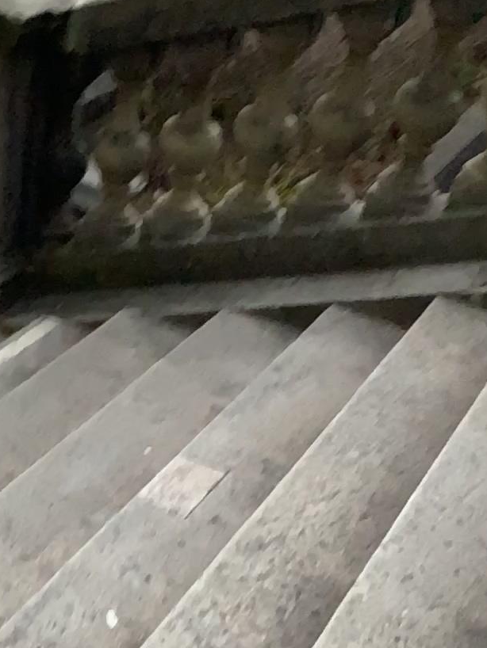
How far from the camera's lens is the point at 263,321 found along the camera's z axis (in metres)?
4.12

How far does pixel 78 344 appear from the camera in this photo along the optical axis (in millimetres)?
4191

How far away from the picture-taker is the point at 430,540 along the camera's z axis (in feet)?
8.27

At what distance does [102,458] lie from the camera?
3.33 m

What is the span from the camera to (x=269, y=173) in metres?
4.24

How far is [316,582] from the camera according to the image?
2548 millimetres

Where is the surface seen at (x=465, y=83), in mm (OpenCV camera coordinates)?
(667, -719, 3856)

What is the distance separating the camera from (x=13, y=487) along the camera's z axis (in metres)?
3.23

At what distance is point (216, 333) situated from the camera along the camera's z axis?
13.4ft

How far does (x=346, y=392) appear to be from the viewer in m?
3.40
